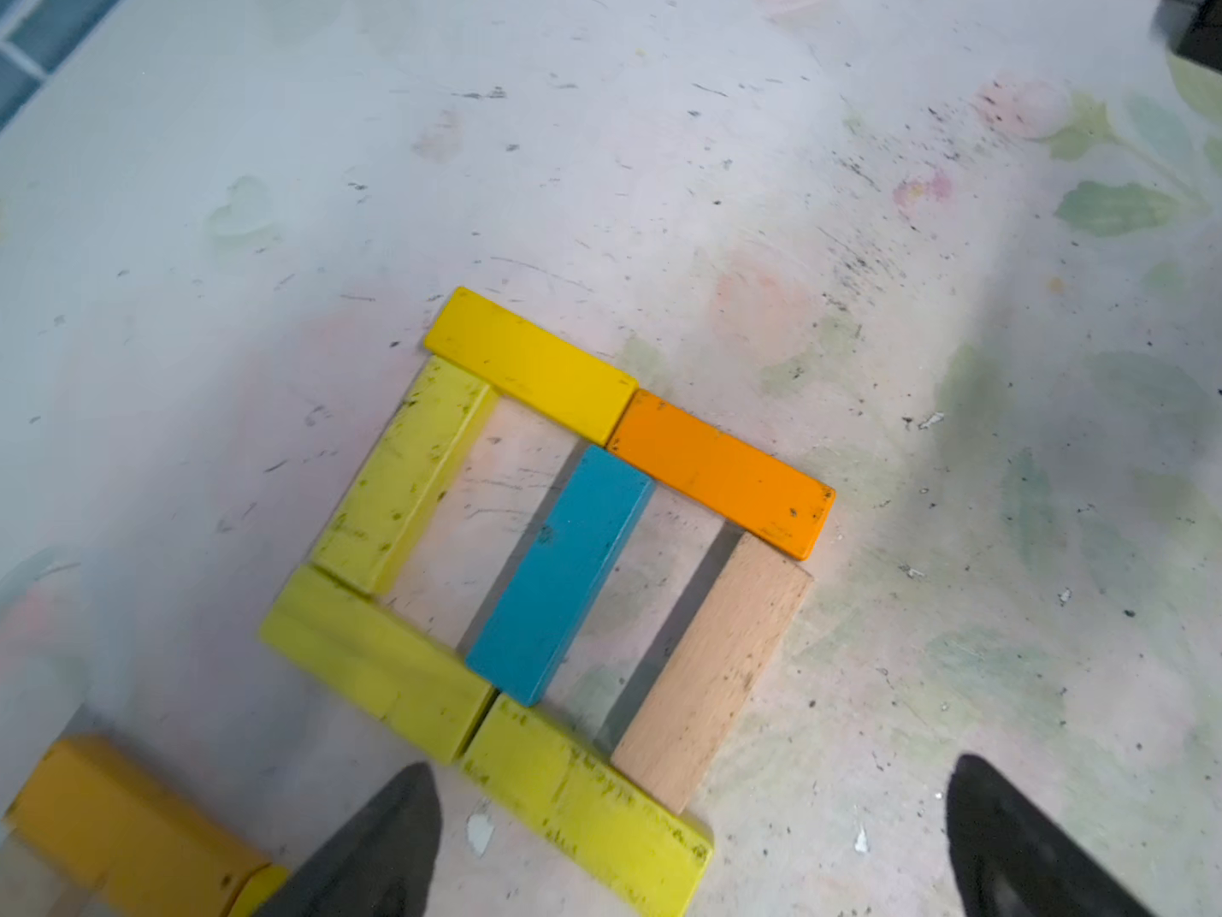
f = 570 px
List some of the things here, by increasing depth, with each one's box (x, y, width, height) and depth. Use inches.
- yellow wooden block: [463, 695, 250, 222]; 7.6 in
- natural wood block: [611, 534, 201, 279]; 7.9 in
- yellow wooden block: [6, 735, 263, 182]; 8.0 in
- yellow wooden block: [260, 565, 236, 198]; 8.2 in
- blue wooden block: [467, 447, 187, 259]; 8.4 in
- orange wooden block: [608, 390, 227, 169]; 8.6 in
- yellow wooden block: [310, 358, 187, 237]; 8.9 in
- yellow wooden block: [424, 287, 214, 158]; 9.3 in

